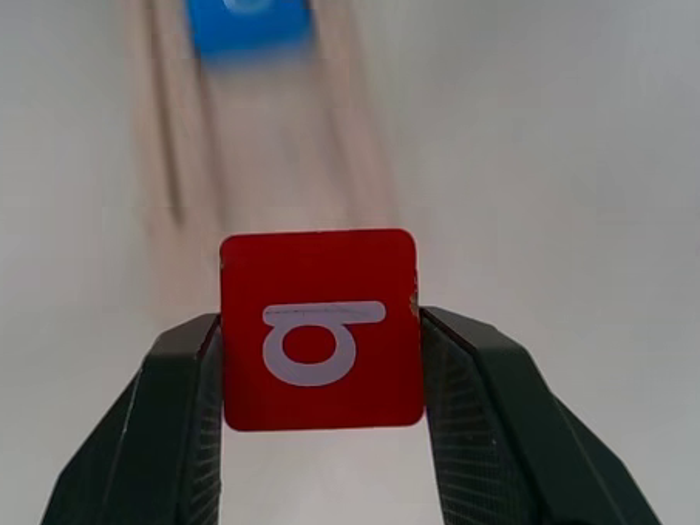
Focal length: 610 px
1. how far away is the spot at pixel (535, 96) from the camera in this shot
21.0 centimetres
2. Which is at less depth: the spot at pixel (62, 514) or the spot at pixel (244, 272)?
the spot at pixel (62, 514)
3. Depth to the spot at pixel (538, 443), please.
6.5 centimetres
4. Estimate the distance that separates the spot at pixel (130, 431) and the spot at pixel (538, 443).
4.4 centimetres
